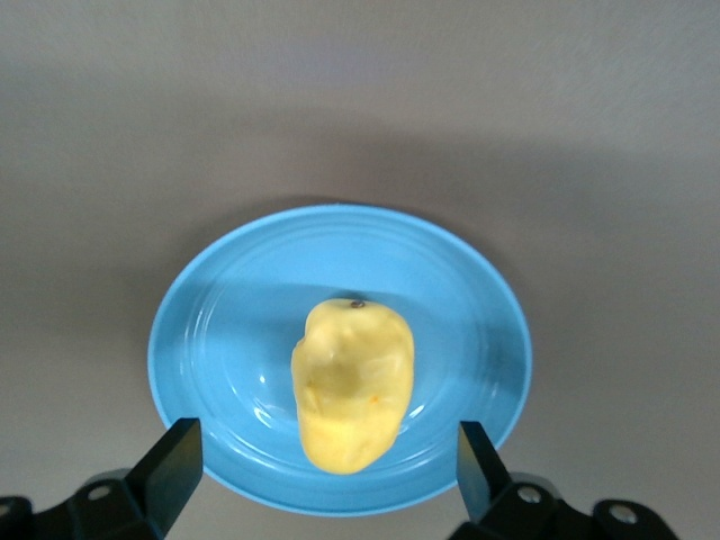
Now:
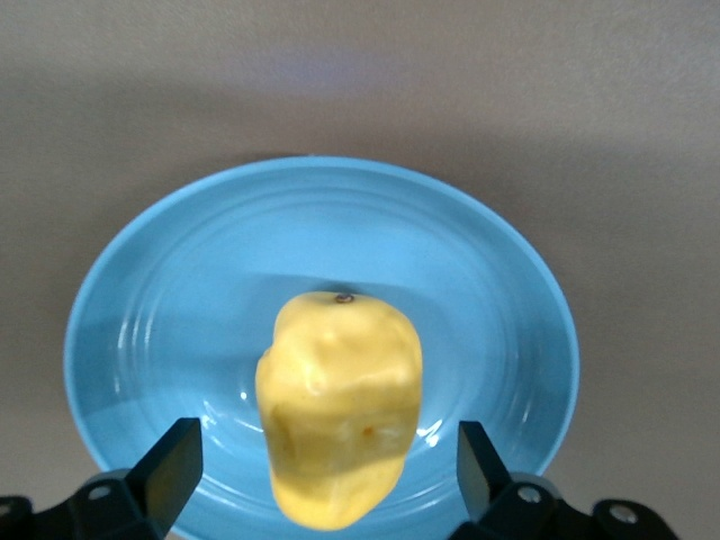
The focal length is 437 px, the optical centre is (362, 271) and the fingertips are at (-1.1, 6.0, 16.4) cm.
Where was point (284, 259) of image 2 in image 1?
[312, 273]
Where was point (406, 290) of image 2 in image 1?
[402, 297]
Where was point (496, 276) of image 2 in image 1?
[471, 288]
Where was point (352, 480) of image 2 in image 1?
[362, 436]
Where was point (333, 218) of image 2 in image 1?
[349, 244]
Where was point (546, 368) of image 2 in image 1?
[508, 358]
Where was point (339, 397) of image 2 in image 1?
[354, 375]
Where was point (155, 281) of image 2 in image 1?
[213, 291]
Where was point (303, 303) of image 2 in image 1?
[328, 307]
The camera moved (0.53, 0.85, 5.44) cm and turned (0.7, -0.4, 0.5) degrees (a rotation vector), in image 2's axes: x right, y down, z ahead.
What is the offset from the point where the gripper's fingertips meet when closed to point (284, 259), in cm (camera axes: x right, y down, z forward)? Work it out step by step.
Same point in image 1: (312, 273)
Lens distortion: small
Corrected for the turn = (312, 273) rotated by (-0.7, 0.4, -0.5) degrees = (315, 279)
Shift in x = 315 - 284 = 31 px
Pixels from centre = 315 - 362 = -47 px
Depth = (focal length * move right - pixels from centre * move ahead) / shift = (437 * 0.53 - (-47) * 5.44) / 31 = (231.61 - (-255.68)) / 31 = 487.29 / 31 = 15.7 cm
Right of the camera = (x - centre x) * depth / focal length = (284 - 362) * 15.7 / 437 = -2.8 cm
Down from the camera = (y - centre y) * depth / focal length = (259 - 271) * 15.7 / 437 = -0.4 cm
From the fingertips = (right, down, depth) - fingertips = (-2.8, -0.4, 15.7) - (-1.1, 6.0, 16.4) = (-1.7, -6.4, -0.7) cm
If I closed now, would that point be between the fingertips? no
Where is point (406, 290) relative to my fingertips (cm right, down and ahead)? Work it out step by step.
Same point in image 1: (402, 297)
Lens distortion: small
Corrected for the turn = (402, 297) rotated by (-0.7, 0.4, -0.5) degrees = (405, 302)
Shift in y = 302 - 290 = 12 px
Pixels from centre = 302 - 271 = 31 px
Depth = (focal length * move down - pixels from centre * move ahead) / shift = (437 * 0.85 - 31 * 5.44) / 12 = (371.45 - 168.64) / 12 = 202.81 / 12 = 16.9 cm
Right of the camera = (x - centre x) * depth / focal length = (406 - 362) * 16.9 / 437 = 1.7 cm
Down from the camera = (y - centre y) * depth / focal length = (290 - 271) * 16.9 / 437 = 0.7 cm
From the fingertips = (right, down, depth) - fingertips = (1.7, 0.7, 16.9) - (-1.1, 6.0, 16.4) = (2.8, -5.3, 0.5) cm
If I closed now, would that point be between the fingertips? no
